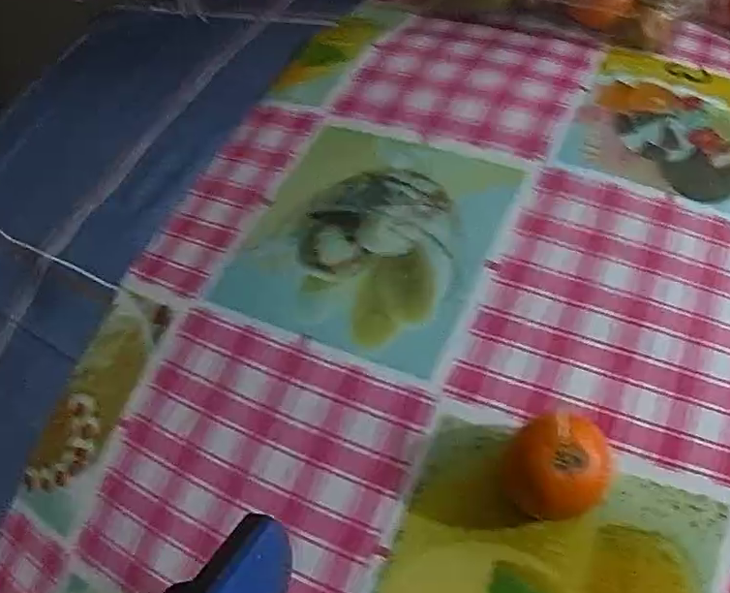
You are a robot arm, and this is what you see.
Between the spot at pixel x=275, y=11 and the small round orange at x=556, y=464, the greater distance from the camera belongs to the spot at pixel x=275, y=11.
Between the spot at pixel x=418, y=566 and the spot at pixel x=197, y=326, the greater distance from the camera belongs to the spot at pixel x=197, y=326.
Between the spot at pixel x=218, y=270 and the spot at pixel x=686, y=498, the greater distance from the camera belongs to the spot at pixel x=218, y=270.
The image puts the spot at pixel x=375, y=190 at a depth of 28.2 cm.
The camera is separated from the spot at pixel x=81, y=434 by 24.7 cm.
